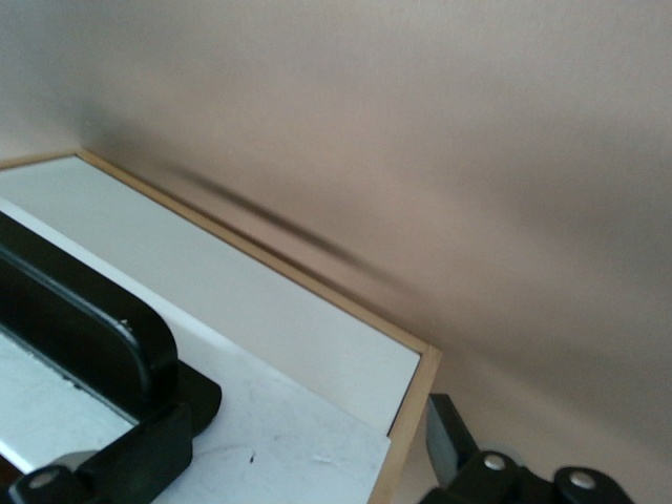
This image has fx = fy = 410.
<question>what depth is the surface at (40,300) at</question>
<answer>approx. 16.4 cm</answer>
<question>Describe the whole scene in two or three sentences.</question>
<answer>White panels with light wood-coloured edging fill the lower left, and a black handle sits on the nearer one. A plain beige-grey surface with soft shadows takes up the rest of the background. Black gripper parts with metal screws reach in from the bottom left and bottom right.</answer>
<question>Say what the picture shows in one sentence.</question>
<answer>A close-up shows a white panel with light wood-coloured edging and a black handle, with black gripper fingers at the bottom of the view.</answer>
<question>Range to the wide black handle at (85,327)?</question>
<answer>approx. 15.9 cm</answer>
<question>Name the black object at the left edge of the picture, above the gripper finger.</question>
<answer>A black handle</answer>
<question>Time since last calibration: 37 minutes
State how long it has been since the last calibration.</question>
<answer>It has been 37 minutes since the last calibration.</answer>
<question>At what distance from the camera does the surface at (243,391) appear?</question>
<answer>approx. 17.3 cm</answer>
